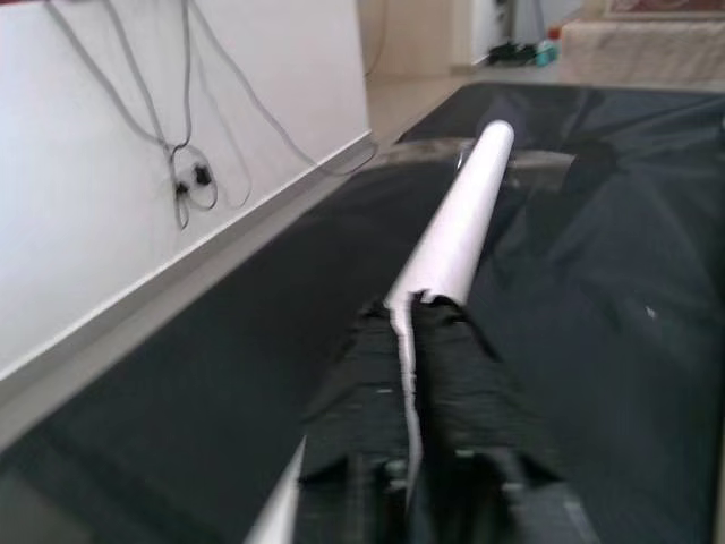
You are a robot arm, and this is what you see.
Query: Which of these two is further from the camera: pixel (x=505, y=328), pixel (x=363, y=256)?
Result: Pixel (x=363, y=256)
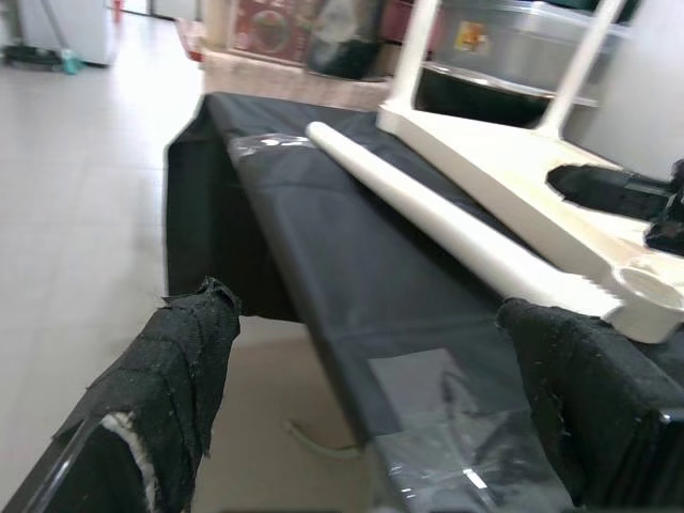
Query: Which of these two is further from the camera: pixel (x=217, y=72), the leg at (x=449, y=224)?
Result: Pixel (x=217, y=72)
